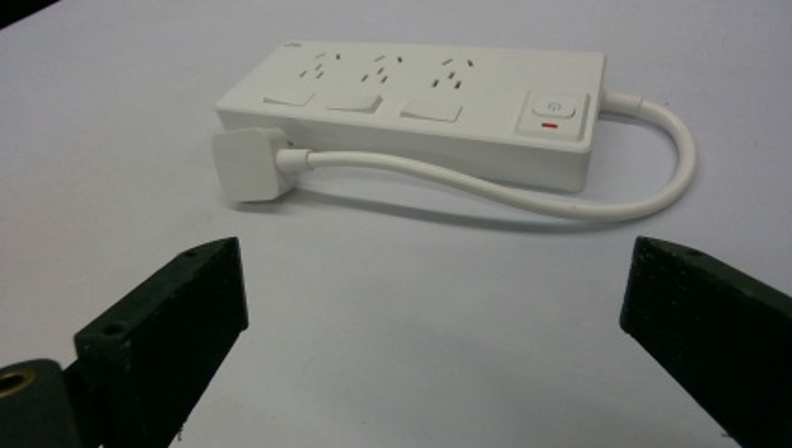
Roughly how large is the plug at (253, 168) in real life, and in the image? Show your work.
True size ≈ 3.5 cm
Opposite edges: (245, 129), (261, 200)
Size in the image = √((261 − 245)² + (200 − 129)²) = 73 px
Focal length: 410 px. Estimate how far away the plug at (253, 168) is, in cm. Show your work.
Depth = focal length × true size / size in the image = 410 × 3.5 / 73 = 19.7 cm
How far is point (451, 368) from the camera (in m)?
0.141
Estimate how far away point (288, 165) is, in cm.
19.4
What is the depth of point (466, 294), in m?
0.160
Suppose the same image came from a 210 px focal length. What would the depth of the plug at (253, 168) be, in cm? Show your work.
Depth = focal length × true size / size in the image = 210 × 3.5 / 73 = 10.1 cm
